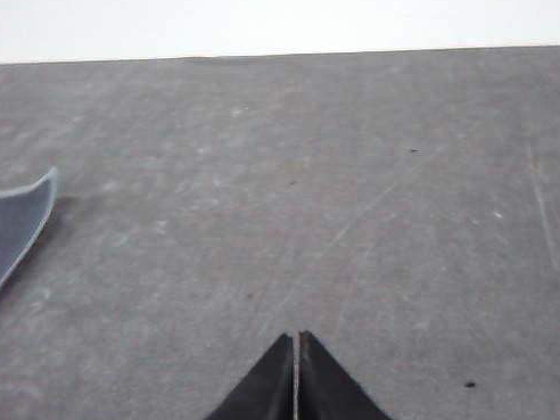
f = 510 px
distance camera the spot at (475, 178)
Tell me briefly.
Close to 396 mm.
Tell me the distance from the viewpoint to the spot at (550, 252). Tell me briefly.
About 316 mm from the camera.
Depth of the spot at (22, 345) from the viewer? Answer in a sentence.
I'd say 281 mm.
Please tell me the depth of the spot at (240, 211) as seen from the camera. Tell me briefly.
Roughly 380 mm from the viewpoint.
